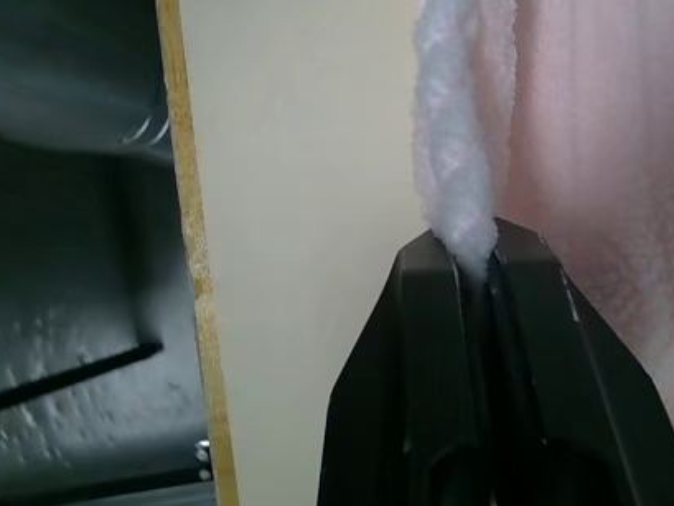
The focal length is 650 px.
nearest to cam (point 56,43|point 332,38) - point 332,38
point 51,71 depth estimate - 29.2 centimeters
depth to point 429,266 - 7.3 centimeters
